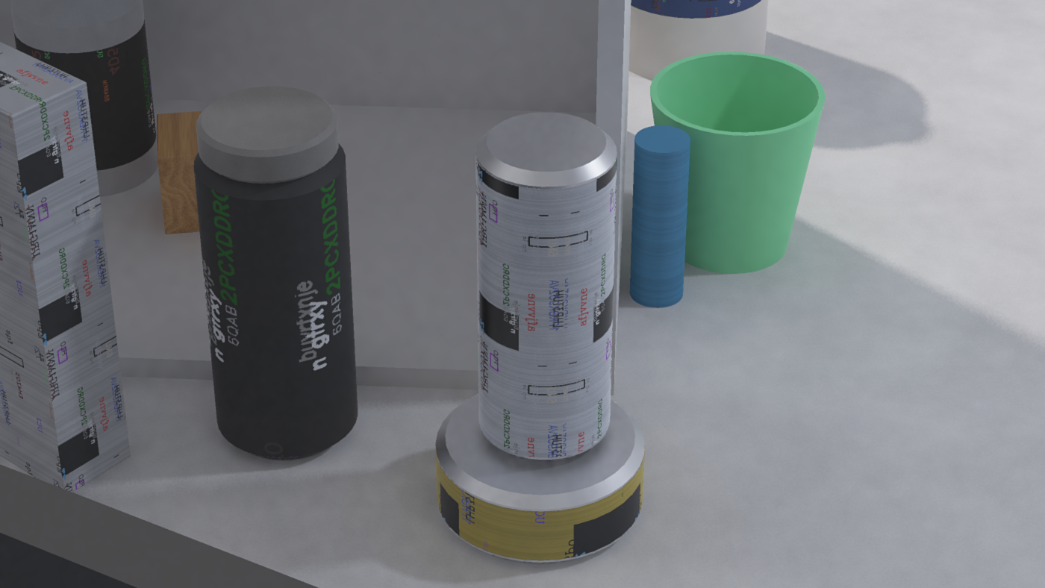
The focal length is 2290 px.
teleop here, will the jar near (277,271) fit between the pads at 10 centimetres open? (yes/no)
Yes.
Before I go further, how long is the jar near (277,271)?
Around 15.8 centimetres.
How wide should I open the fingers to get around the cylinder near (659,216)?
Around 2.4 centimetres.
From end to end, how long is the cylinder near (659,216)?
Around 8.7 centimetres.
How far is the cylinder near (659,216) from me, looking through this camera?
Around 104.0 centimetres.
